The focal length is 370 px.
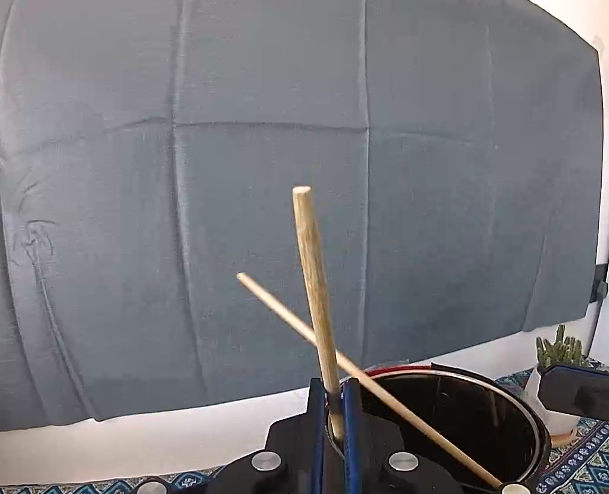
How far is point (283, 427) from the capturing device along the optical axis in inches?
3.52

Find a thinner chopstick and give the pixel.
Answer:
[368, 381]

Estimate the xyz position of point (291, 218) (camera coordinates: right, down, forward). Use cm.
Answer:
(-1.3, -3.0, 38.4)

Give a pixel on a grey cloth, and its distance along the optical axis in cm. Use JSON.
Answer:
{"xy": [213, 179], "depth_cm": 35.0}

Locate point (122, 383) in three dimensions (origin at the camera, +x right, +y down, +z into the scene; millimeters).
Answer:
(-206, 144, 351)

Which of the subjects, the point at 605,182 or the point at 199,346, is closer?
the point at 199,346

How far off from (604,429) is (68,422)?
2.150ft

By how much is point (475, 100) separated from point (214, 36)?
0.34 meters

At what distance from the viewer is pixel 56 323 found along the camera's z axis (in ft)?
1.04

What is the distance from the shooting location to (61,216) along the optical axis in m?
0.30

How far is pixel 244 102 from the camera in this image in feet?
1.14

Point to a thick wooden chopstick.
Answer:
(313, 292)

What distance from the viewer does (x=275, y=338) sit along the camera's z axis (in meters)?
0.40

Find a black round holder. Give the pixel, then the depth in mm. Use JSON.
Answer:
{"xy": [487, 411], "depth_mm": 163}

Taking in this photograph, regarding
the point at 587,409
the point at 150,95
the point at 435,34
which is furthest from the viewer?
the point at 435,34

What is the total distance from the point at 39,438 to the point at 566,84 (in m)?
0.99

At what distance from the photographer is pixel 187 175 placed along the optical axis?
34.1 cm

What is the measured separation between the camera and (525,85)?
1.541 feet

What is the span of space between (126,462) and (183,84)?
433 mm

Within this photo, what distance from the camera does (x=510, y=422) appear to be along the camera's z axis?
5.79 inches
